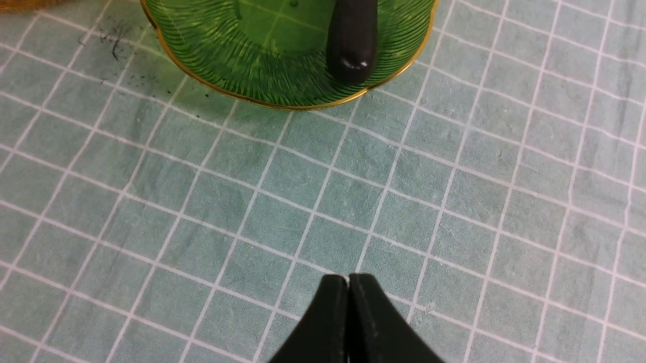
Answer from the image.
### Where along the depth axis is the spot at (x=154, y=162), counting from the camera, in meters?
0.365

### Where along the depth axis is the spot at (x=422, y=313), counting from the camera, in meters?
0.346

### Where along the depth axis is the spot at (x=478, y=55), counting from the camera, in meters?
0.417

